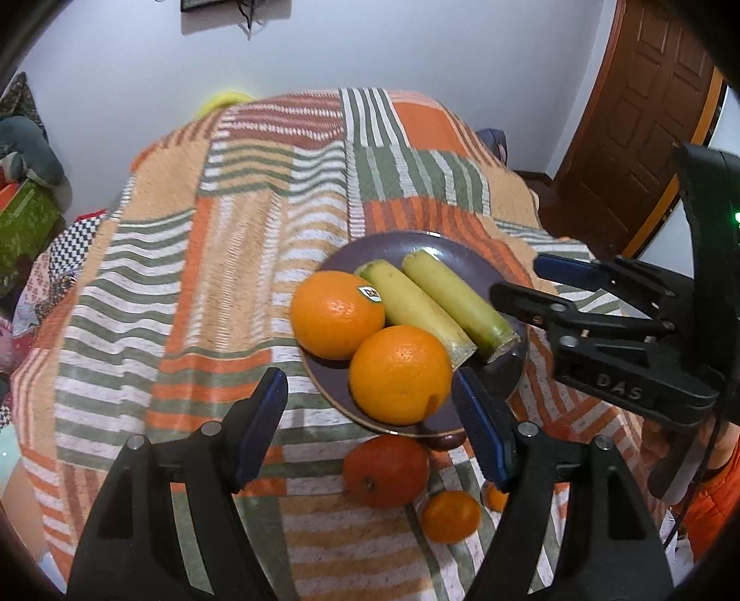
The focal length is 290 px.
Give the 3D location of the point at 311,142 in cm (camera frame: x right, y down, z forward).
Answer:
(-8.8, -23.3, 37.3)

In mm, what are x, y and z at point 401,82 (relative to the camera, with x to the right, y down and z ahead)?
(139, -971, 1006)

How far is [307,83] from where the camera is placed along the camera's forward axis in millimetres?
893

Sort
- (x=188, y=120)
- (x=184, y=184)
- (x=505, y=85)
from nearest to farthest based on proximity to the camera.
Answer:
1. (x=184, y=184)
2. (x=188, y=120)
3. (x=505, y=85)

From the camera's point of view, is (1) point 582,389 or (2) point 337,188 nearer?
(1) point 582,389

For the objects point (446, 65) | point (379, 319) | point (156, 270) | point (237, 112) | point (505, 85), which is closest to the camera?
point (379, 319)

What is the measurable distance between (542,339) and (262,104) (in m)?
0.527

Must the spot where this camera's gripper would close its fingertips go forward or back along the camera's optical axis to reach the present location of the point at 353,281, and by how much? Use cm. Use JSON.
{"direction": "forward", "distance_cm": 6.3}

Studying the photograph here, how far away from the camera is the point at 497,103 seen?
1196 mm

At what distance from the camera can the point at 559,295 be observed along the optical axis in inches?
10.76

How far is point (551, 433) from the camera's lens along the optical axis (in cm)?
17.8

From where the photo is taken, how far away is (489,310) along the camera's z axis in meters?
0.208

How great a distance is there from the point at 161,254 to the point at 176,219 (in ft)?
0.156

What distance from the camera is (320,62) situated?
2.720 feet

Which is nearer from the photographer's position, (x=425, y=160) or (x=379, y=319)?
(x=379, y=319)

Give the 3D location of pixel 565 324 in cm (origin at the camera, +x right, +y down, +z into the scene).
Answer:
(8.9, 1.2, 10.7)

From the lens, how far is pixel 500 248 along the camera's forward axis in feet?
1.009

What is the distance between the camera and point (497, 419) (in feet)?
0.254

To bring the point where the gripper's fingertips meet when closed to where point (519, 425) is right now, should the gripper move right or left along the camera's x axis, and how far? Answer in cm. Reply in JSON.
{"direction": "right", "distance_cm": 4.6}

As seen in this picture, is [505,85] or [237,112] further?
[505,85]

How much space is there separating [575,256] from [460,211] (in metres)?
0.178

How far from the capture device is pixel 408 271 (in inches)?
9.41

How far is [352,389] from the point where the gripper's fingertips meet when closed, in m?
0.044

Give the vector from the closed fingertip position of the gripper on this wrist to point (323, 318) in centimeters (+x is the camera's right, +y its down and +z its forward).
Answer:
(-3.0, -2.2, 4.6)

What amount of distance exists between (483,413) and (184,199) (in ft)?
1.198

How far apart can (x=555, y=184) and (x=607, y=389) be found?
2315 mm

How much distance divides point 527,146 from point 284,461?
2.095 meters
